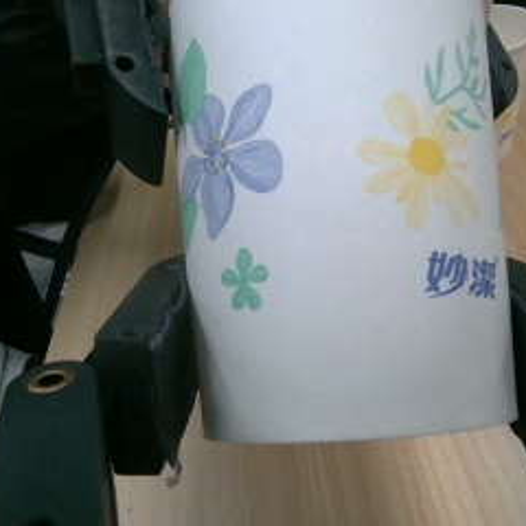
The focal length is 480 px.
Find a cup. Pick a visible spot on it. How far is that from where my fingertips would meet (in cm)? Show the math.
Where the fingertips would meet: at (337, 290), depth: about 11.2 cm
Cup: at (336, 147), depth: about 6.9 cm
Ahead = object depth - fingertip depth = 6.9 - 11.2 = -4.3 cm
Right of the fingertips: about -0.3 cm
Down from the fingertips: about -2.3 cm
Total distance = sqrt(ahead^2 + right^2 + down^2) = sqrt((-4.3)^2 + (-0.3)^2 + (-2.3)^2) = 4.9 cm
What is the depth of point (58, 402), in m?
0.06
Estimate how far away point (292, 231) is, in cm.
7.0
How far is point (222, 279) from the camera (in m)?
0.08
